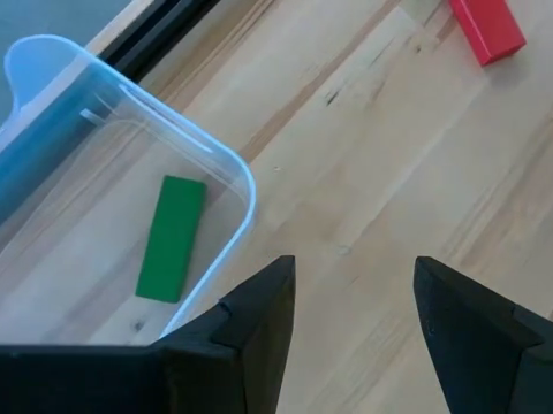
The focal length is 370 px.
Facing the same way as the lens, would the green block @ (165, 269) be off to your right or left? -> left
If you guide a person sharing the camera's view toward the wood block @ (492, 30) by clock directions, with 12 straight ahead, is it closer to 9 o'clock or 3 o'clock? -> 3 o'clock
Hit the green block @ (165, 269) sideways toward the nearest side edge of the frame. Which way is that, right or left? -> left
